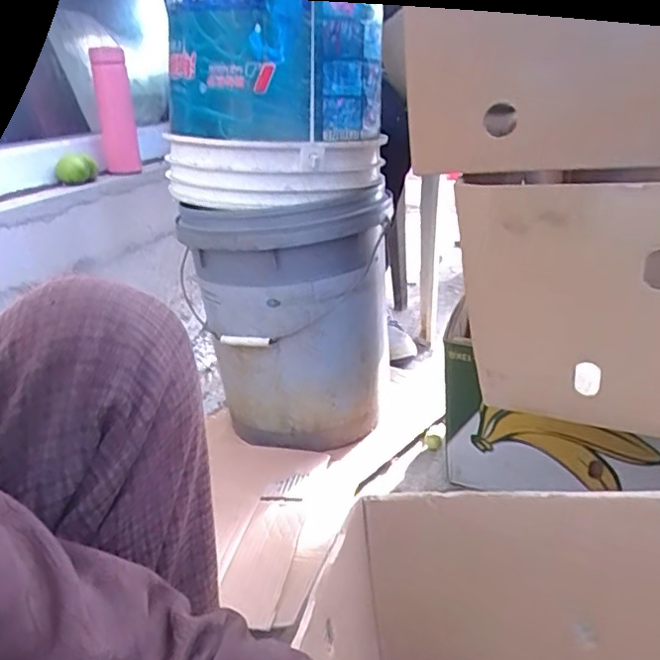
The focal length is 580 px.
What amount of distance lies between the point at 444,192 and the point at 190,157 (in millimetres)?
1174

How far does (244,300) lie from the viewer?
0.804 meters

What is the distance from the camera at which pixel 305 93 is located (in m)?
0.709

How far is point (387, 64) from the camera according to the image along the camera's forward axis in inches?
39.90

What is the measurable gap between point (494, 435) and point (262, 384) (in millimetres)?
334

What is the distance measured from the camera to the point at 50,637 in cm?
23.2

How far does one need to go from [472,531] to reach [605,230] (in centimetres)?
26.5

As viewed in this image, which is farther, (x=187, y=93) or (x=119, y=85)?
(x=119, y=85)

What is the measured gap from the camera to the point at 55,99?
1252 millimetres

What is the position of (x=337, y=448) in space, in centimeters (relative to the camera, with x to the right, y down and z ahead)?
(1.1, 18.1, 88.9)

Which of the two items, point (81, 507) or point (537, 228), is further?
point (537, 228)

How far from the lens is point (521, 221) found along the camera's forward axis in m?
0.521

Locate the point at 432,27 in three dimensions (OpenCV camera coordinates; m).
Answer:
(0.089, -0.262, 0.505)

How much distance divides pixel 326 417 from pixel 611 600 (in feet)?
1.570

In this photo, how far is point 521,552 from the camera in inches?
18.66

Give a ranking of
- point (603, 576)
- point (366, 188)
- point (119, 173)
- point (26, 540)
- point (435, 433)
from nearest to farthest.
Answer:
point (26, 540), point (603, 576), point (366, 188), point (435, 433), point (119, 173)

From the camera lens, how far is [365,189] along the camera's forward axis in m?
0.787

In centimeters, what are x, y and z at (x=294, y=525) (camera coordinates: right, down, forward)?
(-4.3, 24.0, 71.6)

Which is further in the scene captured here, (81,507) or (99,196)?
(99,196)

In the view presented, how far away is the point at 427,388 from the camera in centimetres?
115.8

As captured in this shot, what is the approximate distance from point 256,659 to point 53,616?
95 millimetres

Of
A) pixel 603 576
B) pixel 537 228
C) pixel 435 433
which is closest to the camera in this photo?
pixel 603 576

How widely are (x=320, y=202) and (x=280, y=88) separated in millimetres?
145
